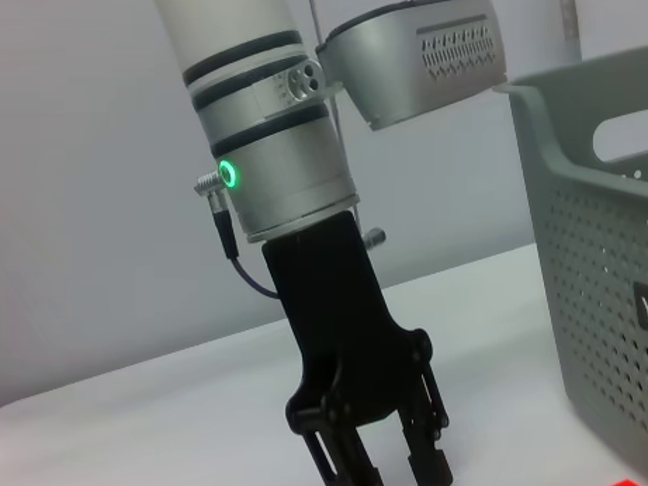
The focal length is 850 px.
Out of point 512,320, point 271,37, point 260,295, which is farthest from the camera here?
point 260,295

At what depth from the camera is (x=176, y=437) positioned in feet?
1.936

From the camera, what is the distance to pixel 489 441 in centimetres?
49.2

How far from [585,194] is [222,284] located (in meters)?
0.463

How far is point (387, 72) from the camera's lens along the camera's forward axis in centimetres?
38.0

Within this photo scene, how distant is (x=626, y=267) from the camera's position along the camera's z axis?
371 millimetres

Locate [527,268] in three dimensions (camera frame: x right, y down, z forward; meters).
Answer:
(0.184, 0.024, 0.766)

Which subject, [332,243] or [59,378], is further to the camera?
[59,378]

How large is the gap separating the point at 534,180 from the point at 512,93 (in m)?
0.047

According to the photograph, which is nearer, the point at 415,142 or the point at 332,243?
the point at 332,243

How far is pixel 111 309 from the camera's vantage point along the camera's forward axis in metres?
0.775

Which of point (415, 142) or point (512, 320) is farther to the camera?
point (415, 142)

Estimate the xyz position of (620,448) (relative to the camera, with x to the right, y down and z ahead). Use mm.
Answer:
(152, 106, 437)

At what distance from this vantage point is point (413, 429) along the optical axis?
16.51 inches

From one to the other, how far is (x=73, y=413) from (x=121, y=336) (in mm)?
118

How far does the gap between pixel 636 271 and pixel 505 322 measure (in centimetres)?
29.7

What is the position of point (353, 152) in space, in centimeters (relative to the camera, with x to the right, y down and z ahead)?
(2.8, -8.5, 79.7)

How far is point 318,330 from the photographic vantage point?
39.4 centimetres

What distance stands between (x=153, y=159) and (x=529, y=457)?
1.423ft

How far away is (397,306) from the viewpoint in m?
0.741

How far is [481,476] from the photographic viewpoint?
45.8cm

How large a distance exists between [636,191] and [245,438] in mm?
326

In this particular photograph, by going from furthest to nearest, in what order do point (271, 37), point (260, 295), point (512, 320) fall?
1. point (260, 295)
2. point (512, 320)
3. point (271, 37)
